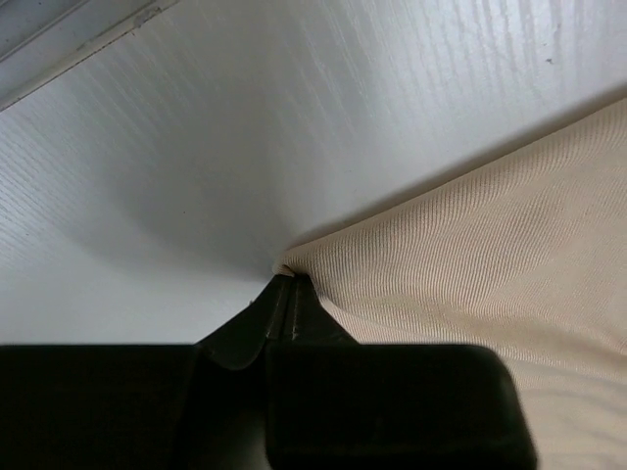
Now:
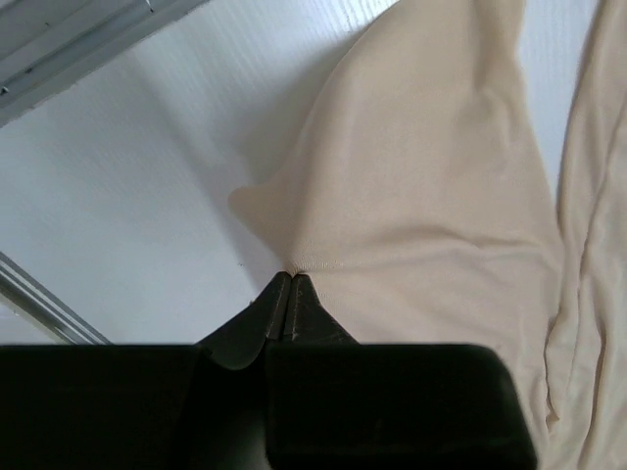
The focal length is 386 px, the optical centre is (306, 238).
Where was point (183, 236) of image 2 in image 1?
[187, 329]
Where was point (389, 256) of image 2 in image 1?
hidden
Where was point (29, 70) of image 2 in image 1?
out of view
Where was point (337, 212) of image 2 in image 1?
hidden
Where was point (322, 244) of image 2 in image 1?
hidden
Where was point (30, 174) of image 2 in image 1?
out of view
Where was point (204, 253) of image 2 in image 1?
hidden
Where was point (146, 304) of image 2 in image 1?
hidden
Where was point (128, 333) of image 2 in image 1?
hidden
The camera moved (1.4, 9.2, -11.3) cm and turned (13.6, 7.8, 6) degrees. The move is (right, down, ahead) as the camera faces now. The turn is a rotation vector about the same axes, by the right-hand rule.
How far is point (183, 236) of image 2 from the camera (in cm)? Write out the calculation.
Match in image 1: (187, 329)
Lens distortion: small
Without the rotation = (187, 329) rotated by (-13.6, -7.8, -6) degrees = (128, 459)
Shift in y = 459 - 236 = 223 px
Pixels from centre = 459 - 238 = 221 px
Depth = (focal length · move down - pixels from centre · move ahead) / shift = (386 · 9.2 - 221 · (-11.3)) / 223 = (3551.2 - (-2497.3)) / 223 = 6048.5 / 223 = 27.1 cm
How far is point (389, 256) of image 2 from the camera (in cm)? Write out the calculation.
Match in image 1: hidden, so can't triangulate
Depth ≈ 27.9 cm
